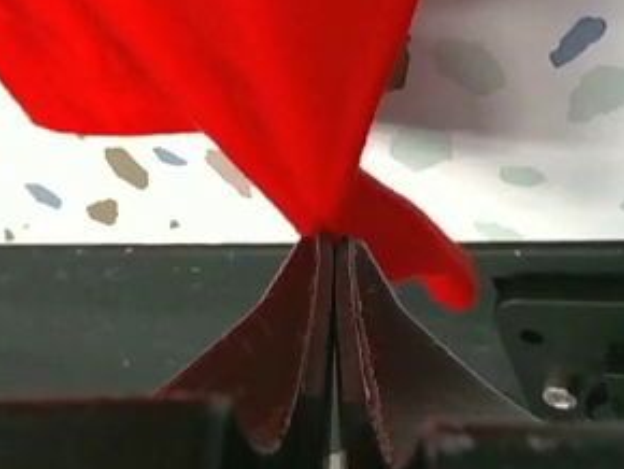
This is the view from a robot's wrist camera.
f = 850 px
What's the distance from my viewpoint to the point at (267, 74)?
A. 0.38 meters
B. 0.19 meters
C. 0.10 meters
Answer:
B
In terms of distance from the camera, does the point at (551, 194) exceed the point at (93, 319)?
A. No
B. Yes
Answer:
A
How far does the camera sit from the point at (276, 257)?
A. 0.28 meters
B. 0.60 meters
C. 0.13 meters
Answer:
A
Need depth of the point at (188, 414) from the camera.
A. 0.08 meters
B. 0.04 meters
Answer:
B
